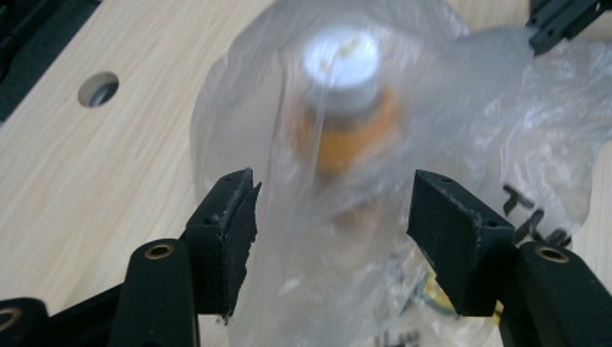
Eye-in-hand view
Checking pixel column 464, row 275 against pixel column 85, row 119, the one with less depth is pixel column 464, row 275.
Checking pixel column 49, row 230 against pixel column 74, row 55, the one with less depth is pixel column 49, row 230.
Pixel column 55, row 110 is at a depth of 35.0 centimetres.
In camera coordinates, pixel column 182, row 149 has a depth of 30.9 centimetres.
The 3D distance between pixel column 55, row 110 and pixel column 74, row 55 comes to 8.1 centimetres.
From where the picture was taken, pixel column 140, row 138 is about 32.1 centimetres away.
